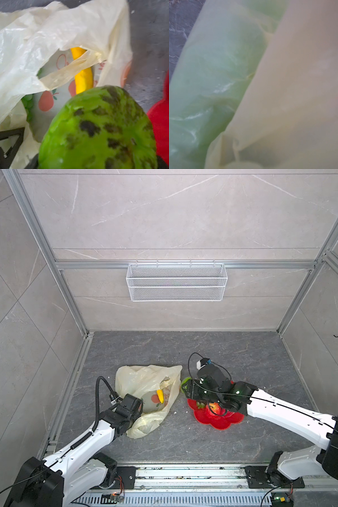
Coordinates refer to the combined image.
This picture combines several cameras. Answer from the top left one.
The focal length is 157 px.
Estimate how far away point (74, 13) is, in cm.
17.6
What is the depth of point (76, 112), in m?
0.073
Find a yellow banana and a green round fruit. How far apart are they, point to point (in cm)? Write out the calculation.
Yellow banana: pixel (82, 74), depth ≈ 28.6 cm
Green round fruit: pixel (98, 145), depth ≈ 6.4 cm
Difference across the image ≈ 3.8 cm
Depth difference = 28.6 - 6.4 = 22.2 cm
Total distance = √(difference across the image² + depth difference²) = √(3.8² + 22.2²) = 22.5 cm
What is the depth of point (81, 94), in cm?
8.4
